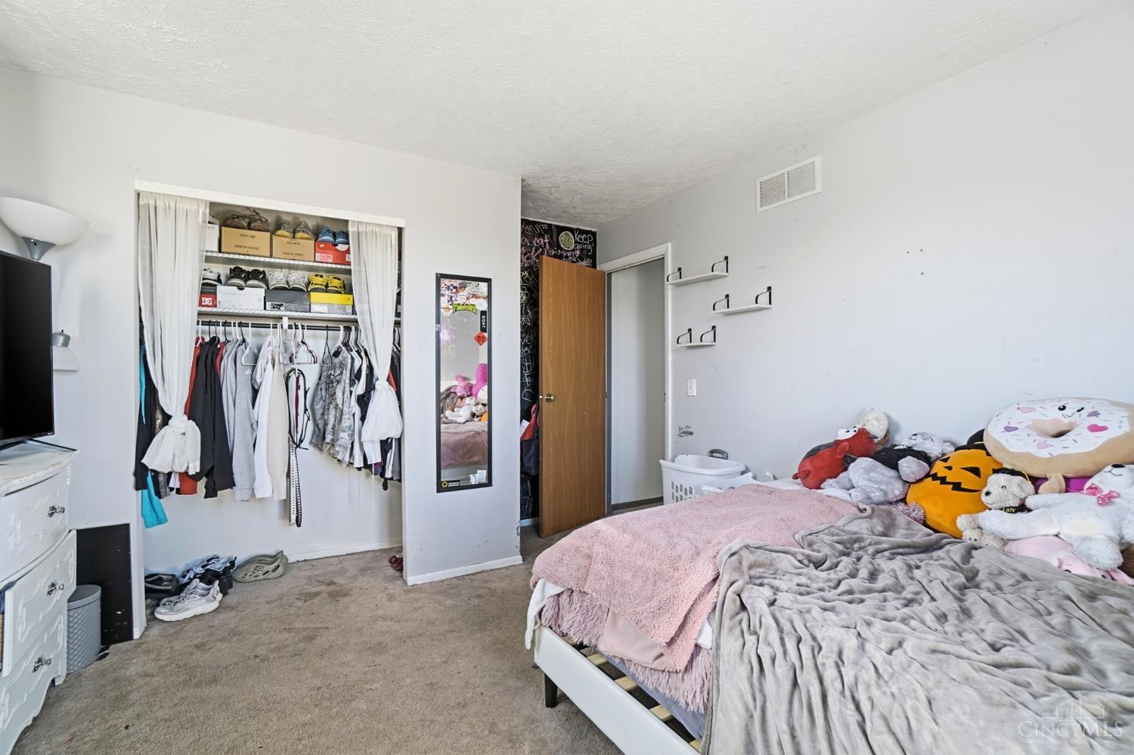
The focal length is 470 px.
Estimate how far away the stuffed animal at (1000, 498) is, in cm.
153.5
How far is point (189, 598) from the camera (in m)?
2.412
